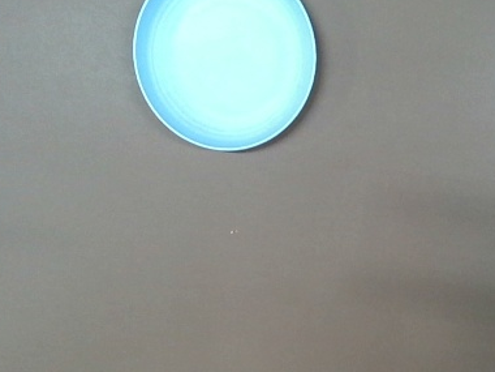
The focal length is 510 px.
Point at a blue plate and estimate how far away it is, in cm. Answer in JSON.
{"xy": [226, 50], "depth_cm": 55.2}
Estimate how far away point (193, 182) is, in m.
0.597
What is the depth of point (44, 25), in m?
0.553
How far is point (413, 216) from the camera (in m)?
0.605
